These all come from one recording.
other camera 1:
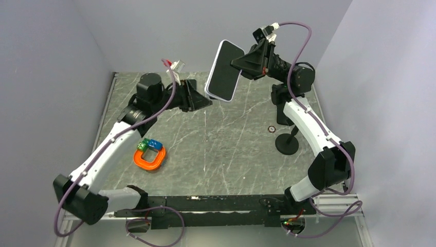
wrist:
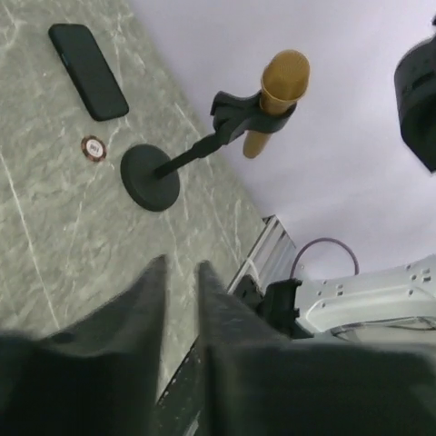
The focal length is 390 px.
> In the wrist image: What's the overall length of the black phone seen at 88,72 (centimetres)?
15.4 cm
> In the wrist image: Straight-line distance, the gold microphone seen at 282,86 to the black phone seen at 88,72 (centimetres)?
32.1 cm
